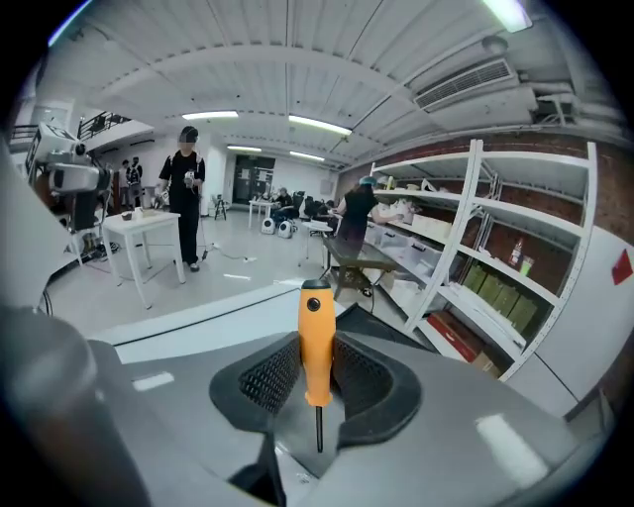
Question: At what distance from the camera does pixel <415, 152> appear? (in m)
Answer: 2.25 m

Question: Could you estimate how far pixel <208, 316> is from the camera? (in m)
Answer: 0.28 m

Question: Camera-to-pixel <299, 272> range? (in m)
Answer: 2.29 m

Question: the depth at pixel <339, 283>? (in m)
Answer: 1.43 m

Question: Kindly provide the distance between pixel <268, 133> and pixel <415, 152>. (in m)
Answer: 4.24 m

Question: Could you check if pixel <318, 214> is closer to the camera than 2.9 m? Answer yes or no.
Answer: No

